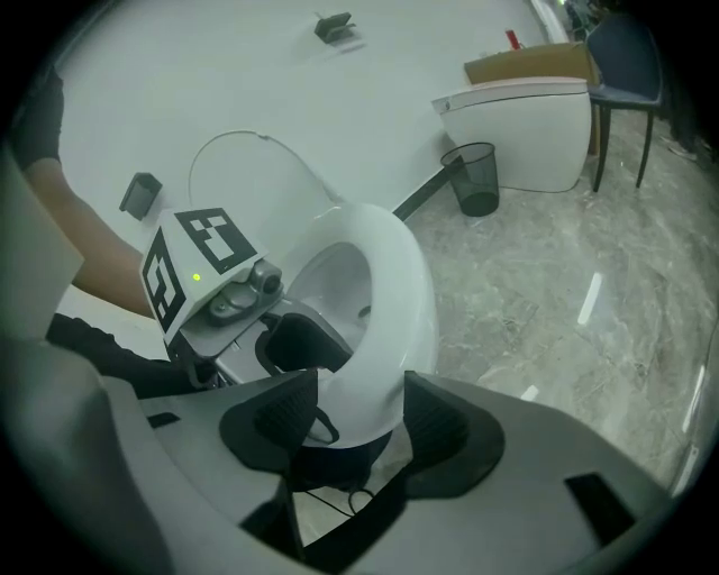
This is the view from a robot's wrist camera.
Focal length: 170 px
[request] How far does the seat at (392, 293) lie from the point of view of this shot?
Options: 10.1 centimetres | 6.6 centimetres | 15.4 centimetres | 23.4 centimetres
[reply] 15.4 centimetres
[request] Relative to the camera, is the point at (464, 310) nearer than the point at (272, 165)?
Options: Yes | No
[reply] No
[request] How far is the point at (280, 139) to the seat at (392, 293)?
Options: 131.7 centimetres | 341.5 centimetres | 212.1 centimetres | 81.8 centimetres
[reply] 81.8 centimetres
[request] Guess how far the point at (339, 311) is from the lens.
Options: 5.0 centimetres | 51.9 centimetres | 23.8 centimetres | 10.9 centimetres
[reply] 51.9 centimetres
